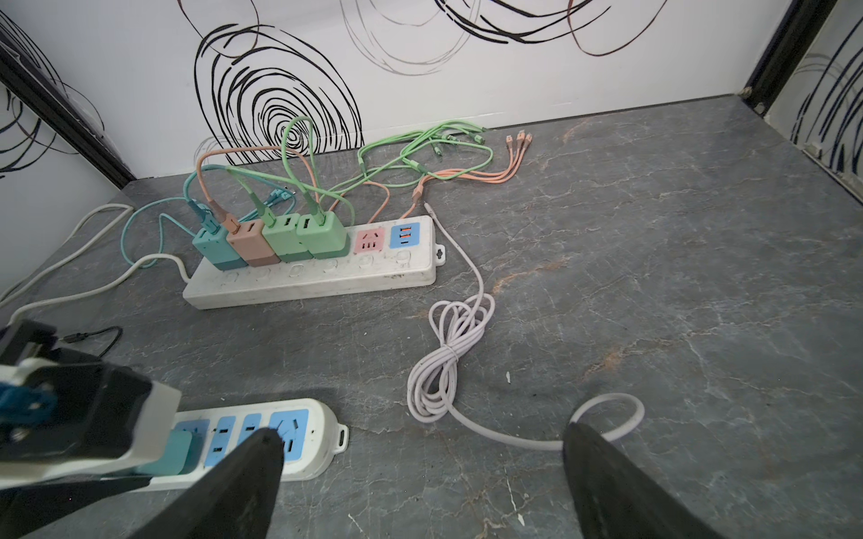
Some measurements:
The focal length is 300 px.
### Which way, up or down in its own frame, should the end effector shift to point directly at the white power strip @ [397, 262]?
The gripper should go down.

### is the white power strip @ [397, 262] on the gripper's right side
nope

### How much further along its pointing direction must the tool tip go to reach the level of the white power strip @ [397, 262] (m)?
It's 0.225 m.

